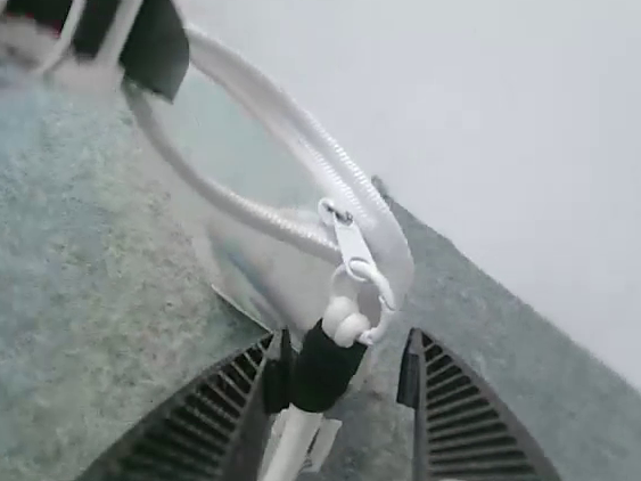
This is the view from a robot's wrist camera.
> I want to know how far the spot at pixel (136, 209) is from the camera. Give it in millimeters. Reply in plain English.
Seen from the camera, the spot at pixel (136, 209) lies at a depth of 386 millimeters.
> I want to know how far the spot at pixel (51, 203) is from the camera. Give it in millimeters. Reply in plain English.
Seen from the camera, the spot at pixel (51, 203) lies at a depth of 363 millimeters.
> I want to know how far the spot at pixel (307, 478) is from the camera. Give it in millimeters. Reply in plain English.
Seen from the camera, the spot at pixel (307, 478) lies at a depth of 260 millimeters.
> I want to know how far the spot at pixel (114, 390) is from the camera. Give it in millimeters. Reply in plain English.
Seen from the camera, the spot at pixel (114, 390) lies at a depth of 265 millimeters.
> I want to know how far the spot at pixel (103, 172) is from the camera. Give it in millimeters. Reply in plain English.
Seen from the camera, the spot at pixel (103, 172) lies at a depth of 409 millimeters.
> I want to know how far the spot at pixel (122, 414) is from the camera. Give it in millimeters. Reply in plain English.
Seen from the camera, the spot at pixel (122, 414) lies at a depth of 257 millimeters.
